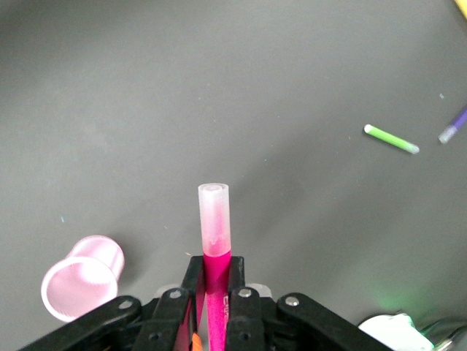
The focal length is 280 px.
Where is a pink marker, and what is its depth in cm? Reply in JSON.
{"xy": [213, 194], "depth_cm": 14.2}
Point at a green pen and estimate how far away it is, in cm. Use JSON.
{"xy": [372, 131], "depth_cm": 54.4}
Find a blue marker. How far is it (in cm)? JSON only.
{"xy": [456, 124], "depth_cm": 59.1}
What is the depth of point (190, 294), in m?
0.121
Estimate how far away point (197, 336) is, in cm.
51.8
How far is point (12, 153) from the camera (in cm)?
41.6
